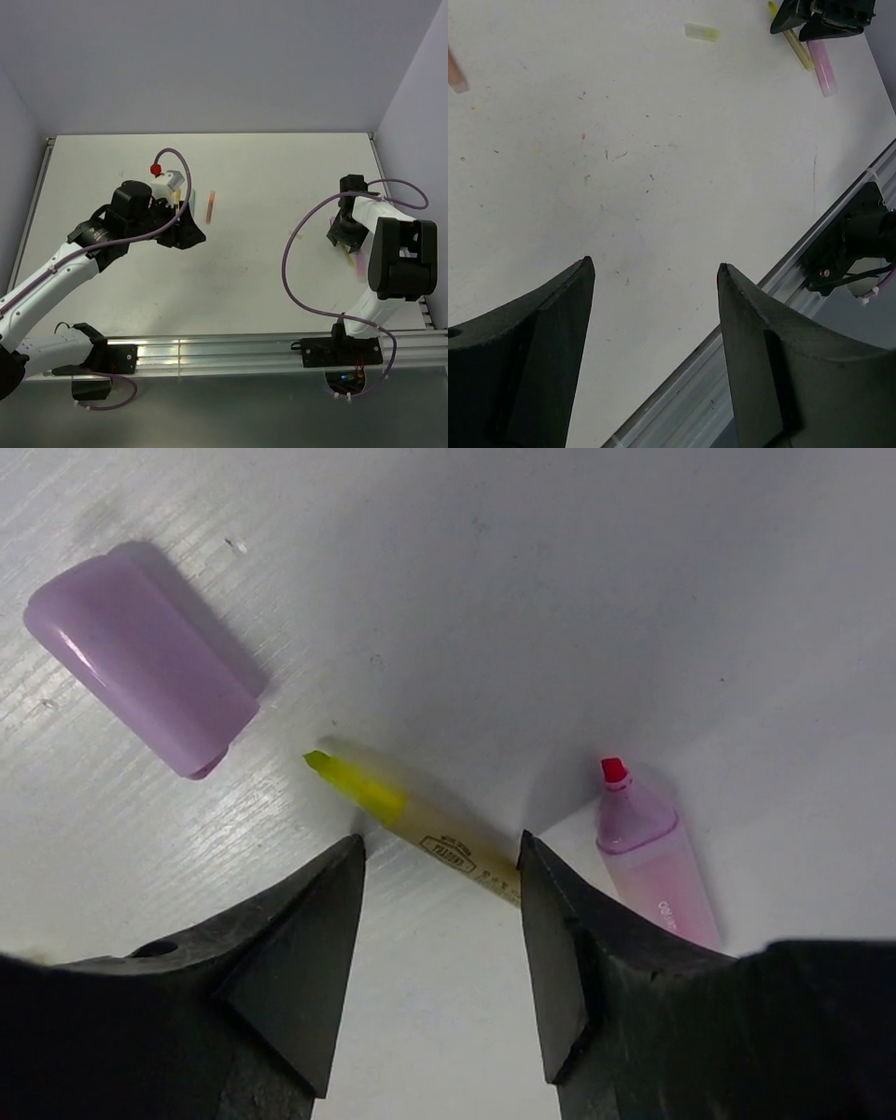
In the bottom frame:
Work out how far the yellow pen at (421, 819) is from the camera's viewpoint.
14.2 cm
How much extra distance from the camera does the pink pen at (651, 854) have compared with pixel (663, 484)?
3.7 cm
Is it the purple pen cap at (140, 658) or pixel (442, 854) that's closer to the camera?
The purple pen cap at (140, 658)
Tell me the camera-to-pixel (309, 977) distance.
9.7 cm
